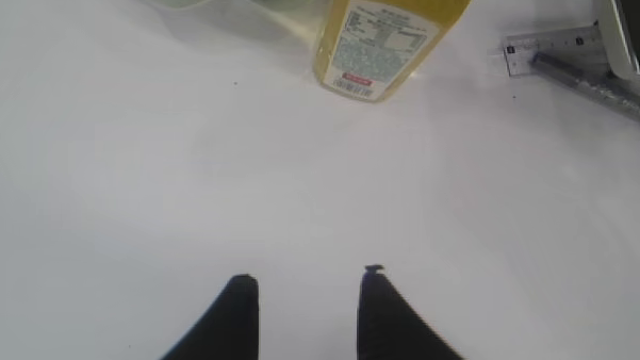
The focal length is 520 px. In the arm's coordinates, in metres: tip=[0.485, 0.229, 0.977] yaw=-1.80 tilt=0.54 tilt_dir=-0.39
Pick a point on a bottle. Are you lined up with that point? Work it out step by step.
Bottle: at (400, 0)
Where the gripper would land: (271, 278)
Gap right in the picture ≈ 0.047 m
Gap up in the picture ≈ 0.121 m
Picture right, in the arm's axes = (cos(yaw), sin(yaw)) = (cos(-1.80), sin(-1.80)) = (-0.227, -0.974)
Picture up, in the arm's axes = (-sin(yaw), cos(yaw)) = (0.974, -0.227)
Move = gap right * picture right + gap up * picture up = 0.047 * (-0.227, -0.974) + 0.121 * (0.974, -0.227) = (0.107, -0.073) m
Target = tip + move = (0.485, 0.229) + (0.107, -0.073) = (0.592, 0.156) m
Distance to move = sqrt(0.107^2 + (-0.073)^2) = 0.130 m
Lined up (within 0.02 m)? 0.130 >= 0.02, so no
